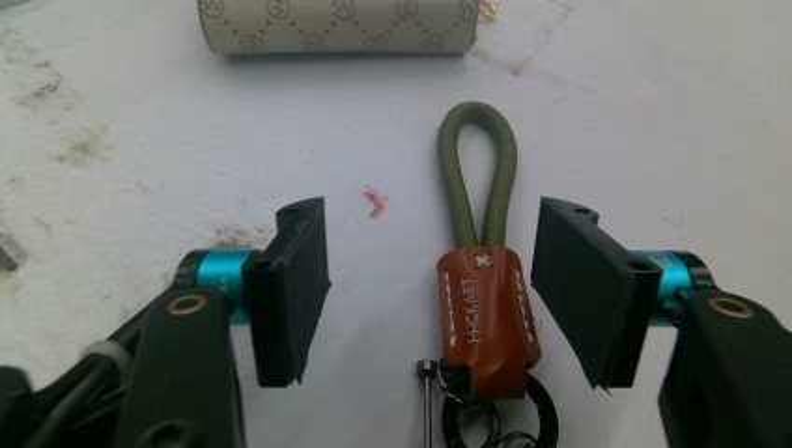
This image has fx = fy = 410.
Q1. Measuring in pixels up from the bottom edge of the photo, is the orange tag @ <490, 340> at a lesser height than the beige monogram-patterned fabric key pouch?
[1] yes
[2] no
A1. 1

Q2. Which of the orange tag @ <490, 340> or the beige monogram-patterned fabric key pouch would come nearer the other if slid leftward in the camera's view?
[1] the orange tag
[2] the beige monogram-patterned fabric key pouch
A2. 1

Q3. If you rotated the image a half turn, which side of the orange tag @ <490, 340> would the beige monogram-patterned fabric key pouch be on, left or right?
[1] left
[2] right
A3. 2

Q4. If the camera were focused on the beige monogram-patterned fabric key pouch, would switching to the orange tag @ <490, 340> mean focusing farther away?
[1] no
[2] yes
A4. 1

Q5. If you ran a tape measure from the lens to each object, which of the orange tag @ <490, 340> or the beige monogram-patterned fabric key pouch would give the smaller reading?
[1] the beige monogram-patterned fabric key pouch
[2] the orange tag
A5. 2

